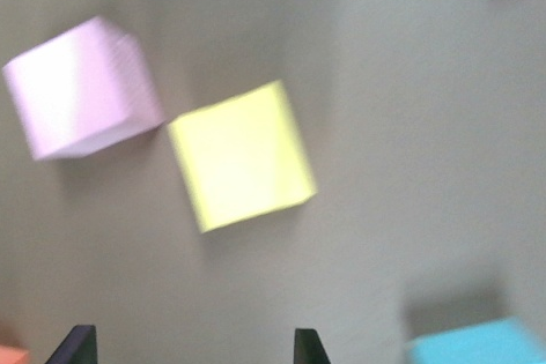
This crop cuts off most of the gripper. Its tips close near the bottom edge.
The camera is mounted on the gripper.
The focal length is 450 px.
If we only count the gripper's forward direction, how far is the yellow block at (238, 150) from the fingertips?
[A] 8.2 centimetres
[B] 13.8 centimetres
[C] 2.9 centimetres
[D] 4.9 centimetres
A
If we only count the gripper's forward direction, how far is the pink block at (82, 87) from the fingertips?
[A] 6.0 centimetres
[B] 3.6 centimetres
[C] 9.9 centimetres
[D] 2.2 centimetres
C
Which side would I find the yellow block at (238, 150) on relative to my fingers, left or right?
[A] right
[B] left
A
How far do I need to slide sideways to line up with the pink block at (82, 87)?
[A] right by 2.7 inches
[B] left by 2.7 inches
B
